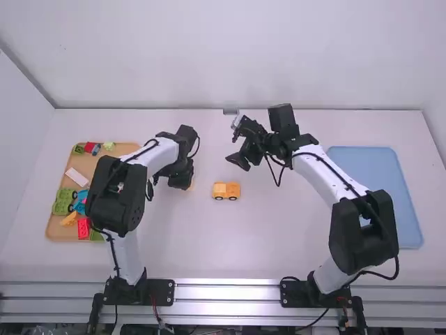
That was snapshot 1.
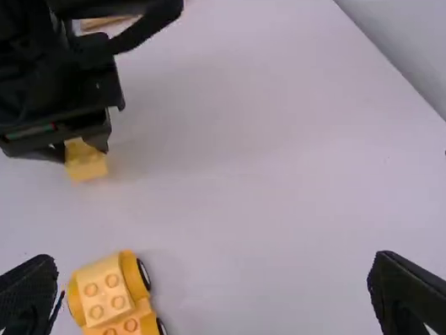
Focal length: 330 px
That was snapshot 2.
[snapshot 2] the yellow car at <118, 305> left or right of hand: left
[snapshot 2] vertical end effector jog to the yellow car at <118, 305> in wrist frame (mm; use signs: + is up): -128
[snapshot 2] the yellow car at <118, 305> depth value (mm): 233
